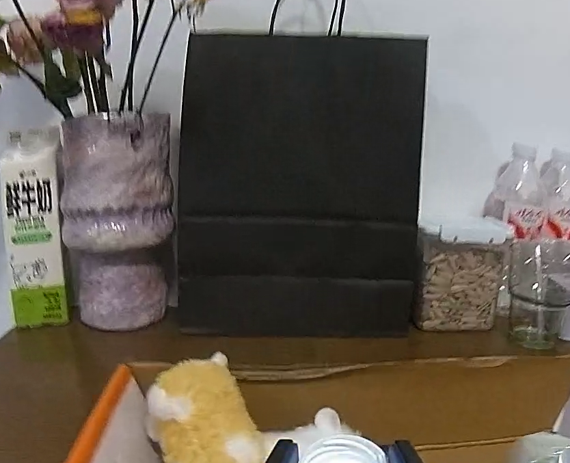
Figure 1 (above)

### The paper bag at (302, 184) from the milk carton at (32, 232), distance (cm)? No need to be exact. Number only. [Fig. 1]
32

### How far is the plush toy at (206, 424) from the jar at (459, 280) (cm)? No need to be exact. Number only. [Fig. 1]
38

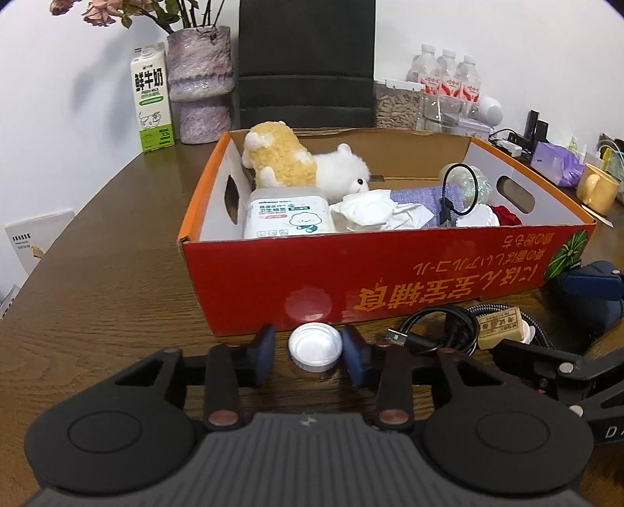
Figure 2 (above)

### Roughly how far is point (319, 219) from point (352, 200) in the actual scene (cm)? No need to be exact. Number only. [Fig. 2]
4

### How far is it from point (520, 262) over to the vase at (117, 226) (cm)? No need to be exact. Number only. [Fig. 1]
45

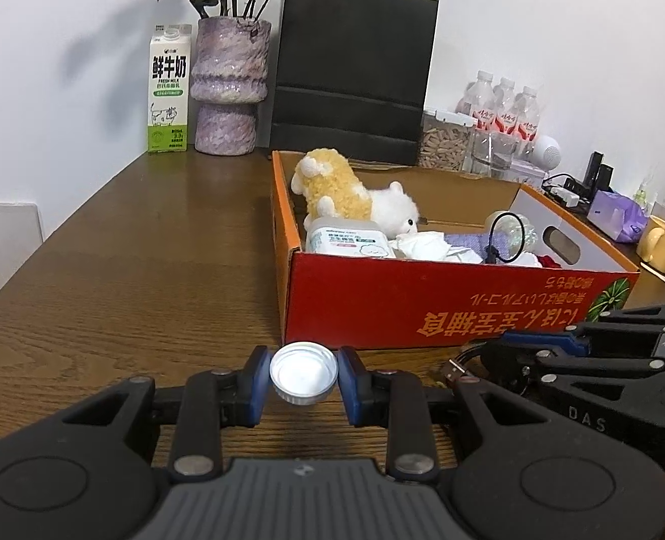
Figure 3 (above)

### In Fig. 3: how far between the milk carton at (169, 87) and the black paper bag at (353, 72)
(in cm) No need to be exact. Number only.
31

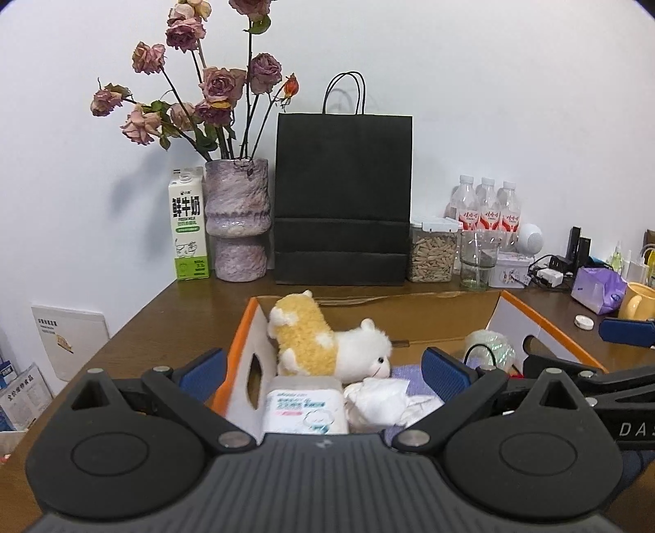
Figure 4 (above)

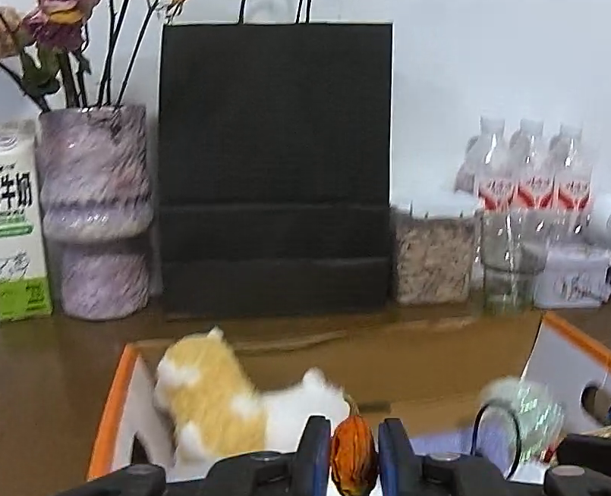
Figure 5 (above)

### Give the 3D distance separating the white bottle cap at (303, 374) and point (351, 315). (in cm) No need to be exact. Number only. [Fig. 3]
9

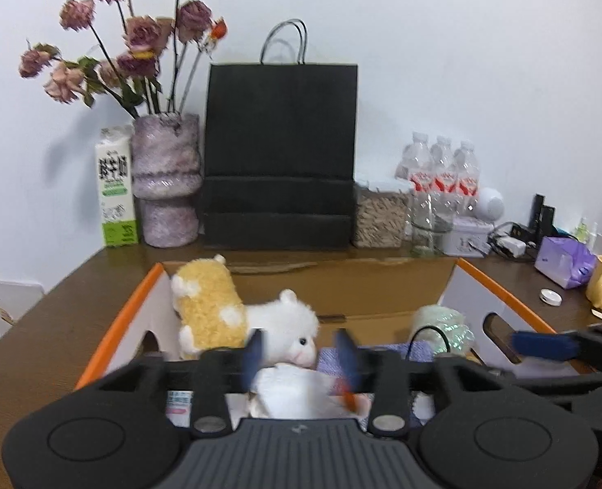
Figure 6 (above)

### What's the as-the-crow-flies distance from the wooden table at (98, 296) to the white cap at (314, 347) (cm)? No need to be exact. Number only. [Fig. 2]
19

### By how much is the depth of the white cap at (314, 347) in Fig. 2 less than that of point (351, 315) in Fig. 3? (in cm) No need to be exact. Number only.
7

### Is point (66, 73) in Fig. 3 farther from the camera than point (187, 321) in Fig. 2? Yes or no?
Yes

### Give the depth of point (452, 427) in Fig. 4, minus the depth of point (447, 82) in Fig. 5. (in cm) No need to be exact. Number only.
-65

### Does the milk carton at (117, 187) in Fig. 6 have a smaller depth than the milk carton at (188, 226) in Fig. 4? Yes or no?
Yes

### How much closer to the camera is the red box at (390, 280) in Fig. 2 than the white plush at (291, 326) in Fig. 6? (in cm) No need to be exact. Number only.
9

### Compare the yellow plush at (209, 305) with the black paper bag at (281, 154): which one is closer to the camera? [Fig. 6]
yellow plush

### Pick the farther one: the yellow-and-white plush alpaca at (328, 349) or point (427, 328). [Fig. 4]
point (427, 328)

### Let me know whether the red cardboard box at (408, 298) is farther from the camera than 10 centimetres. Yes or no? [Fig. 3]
Yes

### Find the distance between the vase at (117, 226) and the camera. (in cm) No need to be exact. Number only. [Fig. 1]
53

